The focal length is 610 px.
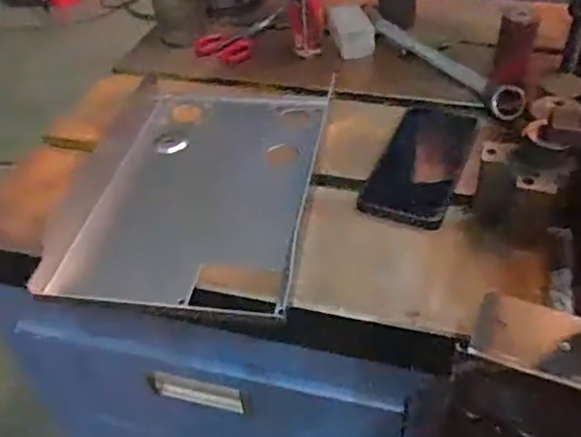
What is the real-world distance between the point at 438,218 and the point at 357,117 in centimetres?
17.6

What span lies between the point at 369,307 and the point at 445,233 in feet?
0.368

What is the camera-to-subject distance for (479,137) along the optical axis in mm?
620

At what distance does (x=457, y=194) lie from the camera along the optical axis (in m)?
0.561

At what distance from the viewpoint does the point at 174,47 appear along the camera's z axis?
85.2cm

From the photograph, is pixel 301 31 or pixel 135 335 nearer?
pixel 135 335

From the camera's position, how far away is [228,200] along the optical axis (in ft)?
2.246

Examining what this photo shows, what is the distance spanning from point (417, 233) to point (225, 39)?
1.435 feet

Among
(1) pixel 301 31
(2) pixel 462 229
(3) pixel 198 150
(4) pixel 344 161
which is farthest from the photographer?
(1) pixel 301 31

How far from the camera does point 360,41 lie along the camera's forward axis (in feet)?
2.467

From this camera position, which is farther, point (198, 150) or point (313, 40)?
point (313, 40)

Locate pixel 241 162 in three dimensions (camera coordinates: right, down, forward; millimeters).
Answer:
(-56, -65, 695)

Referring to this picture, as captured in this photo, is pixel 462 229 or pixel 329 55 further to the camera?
pixel 329 55

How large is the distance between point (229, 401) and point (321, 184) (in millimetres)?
228

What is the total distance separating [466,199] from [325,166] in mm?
141

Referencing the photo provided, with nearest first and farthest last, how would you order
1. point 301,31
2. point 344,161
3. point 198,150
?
1. point 344,161
2. point 198,150
3. point 301,31

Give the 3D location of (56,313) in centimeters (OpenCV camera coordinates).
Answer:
(-22.4, 9.0, 59.7)

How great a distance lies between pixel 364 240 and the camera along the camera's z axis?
0.511 metres

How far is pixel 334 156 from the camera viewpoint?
2.021 feet

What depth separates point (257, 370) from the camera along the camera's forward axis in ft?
1.877

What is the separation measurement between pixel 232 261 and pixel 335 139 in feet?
0.580

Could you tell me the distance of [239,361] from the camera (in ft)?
1.880

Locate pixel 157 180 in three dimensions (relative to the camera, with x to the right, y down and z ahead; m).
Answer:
(-0.139, -0.040, 0.637)
